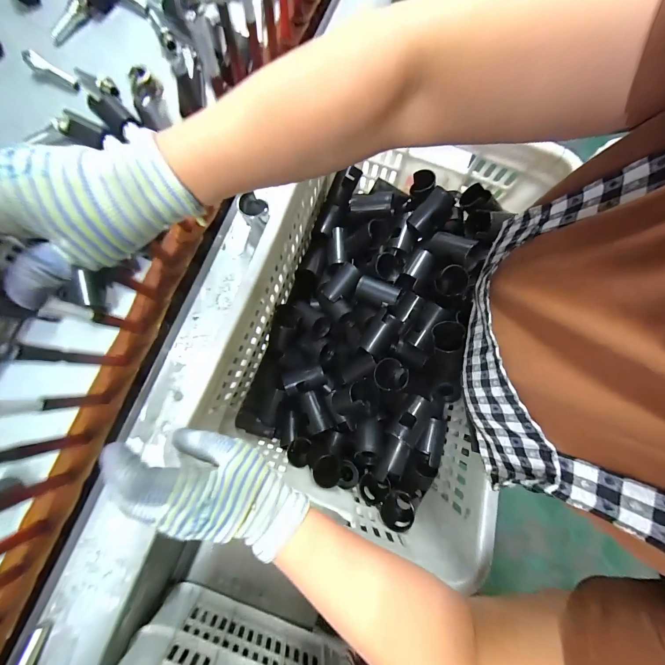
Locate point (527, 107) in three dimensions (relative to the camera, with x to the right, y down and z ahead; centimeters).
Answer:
(13.1, -15.1, 19.6)

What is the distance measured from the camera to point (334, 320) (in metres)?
0.472

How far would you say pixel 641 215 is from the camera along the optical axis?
0.166 meters

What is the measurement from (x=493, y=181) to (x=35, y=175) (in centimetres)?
50.9

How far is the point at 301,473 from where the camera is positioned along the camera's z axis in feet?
1.380

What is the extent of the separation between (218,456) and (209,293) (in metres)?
0.261

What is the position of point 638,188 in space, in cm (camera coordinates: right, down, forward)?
(18.1, -8.5, 17.3)

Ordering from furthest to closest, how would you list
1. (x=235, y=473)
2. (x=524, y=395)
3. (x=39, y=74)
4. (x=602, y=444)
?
(x=39, y=74) → (x=235, y=473) → (x=524, y=395) → (x=602, y=444)

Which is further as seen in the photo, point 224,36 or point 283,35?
point 283,35

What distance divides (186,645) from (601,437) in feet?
1.941

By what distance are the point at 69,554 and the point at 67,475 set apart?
4.45 inches

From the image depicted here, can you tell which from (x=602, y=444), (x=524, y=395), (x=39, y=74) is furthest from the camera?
(x=39, y=74)

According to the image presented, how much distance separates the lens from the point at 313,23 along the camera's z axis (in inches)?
20.00

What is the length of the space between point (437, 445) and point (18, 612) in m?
0.556

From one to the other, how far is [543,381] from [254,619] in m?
0.627

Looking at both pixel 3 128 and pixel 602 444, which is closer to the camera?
pixel 602 444

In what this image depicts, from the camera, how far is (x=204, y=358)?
1.381 ft

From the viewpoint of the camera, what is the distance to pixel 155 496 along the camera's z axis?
212mm

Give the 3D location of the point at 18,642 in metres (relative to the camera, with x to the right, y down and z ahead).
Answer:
(-0.366, 0.362, 0.341)

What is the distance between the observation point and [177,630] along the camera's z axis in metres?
0.437

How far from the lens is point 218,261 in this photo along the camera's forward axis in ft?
1.451

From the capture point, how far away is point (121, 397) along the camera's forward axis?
38.6 centimetres

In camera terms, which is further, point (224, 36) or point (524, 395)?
point (224, 36)
